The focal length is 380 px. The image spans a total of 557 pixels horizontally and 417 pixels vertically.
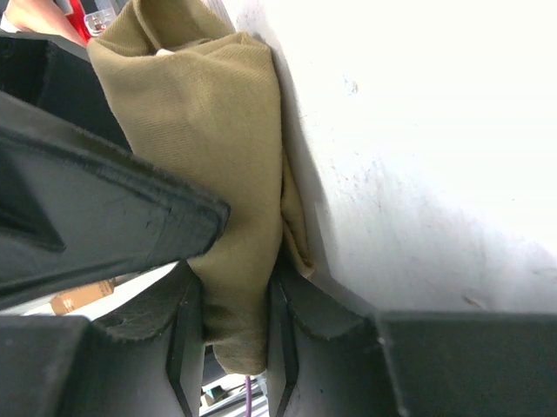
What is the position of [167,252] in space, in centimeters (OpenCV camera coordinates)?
(-2.5, 1.0, 8.3)

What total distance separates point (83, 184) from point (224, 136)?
31mm

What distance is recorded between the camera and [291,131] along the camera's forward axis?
91mm

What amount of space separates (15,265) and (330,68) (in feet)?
0.255

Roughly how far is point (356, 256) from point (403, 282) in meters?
0.015

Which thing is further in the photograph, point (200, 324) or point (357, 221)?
point (200, 324)

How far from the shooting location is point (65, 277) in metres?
0.081

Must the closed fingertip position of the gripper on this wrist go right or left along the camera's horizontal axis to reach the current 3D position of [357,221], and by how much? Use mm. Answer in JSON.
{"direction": "right", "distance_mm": 34}

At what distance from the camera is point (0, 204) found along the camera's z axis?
0.072 m

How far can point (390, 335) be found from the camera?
35 mm

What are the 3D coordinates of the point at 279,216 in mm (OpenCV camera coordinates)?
(0, 2, 98)

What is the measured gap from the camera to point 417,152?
55 millimetres

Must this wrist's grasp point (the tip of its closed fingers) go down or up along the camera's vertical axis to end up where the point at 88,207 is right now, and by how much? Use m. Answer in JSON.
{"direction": "up", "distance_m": 0.018}

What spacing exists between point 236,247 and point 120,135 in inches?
2.73

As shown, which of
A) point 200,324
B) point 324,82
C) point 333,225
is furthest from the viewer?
point 200,324

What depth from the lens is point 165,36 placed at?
0.101 meters

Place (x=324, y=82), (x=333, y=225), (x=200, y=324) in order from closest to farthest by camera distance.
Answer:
(x=324, y=82), (x=333, y=225), (x=200, y=324)

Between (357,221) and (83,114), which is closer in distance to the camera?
(357,221)

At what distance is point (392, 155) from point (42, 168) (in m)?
0.064

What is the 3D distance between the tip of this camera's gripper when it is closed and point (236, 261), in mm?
52

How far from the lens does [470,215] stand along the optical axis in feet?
0.164

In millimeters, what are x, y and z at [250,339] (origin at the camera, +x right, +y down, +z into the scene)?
(-9, 41, 118)

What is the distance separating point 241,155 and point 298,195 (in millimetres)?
22

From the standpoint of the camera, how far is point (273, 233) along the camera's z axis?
0.097m

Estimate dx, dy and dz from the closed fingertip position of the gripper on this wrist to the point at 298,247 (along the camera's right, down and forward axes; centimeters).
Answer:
(2.3, -0.7, -3.7)

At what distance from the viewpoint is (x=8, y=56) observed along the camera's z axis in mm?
111

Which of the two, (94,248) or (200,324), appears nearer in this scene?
(94,248)
